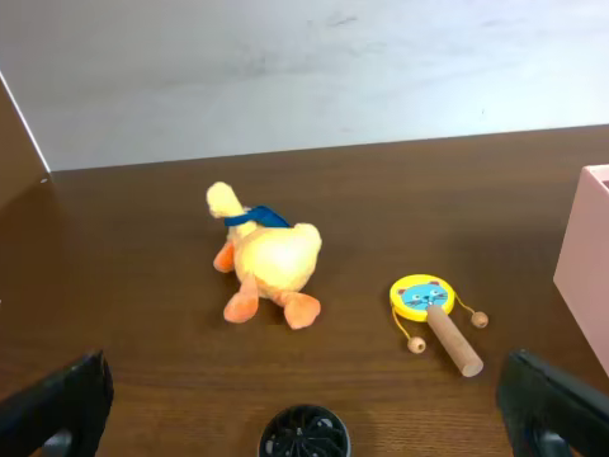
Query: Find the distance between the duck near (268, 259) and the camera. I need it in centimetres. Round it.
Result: 33 centimetres
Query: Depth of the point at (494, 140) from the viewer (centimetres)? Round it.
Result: 57 centimetres
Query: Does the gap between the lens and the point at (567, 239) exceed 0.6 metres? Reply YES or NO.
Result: NO
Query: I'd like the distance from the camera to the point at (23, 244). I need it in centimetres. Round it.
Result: 51 centimetres
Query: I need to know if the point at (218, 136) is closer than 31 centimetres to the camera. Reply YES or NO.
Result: NO
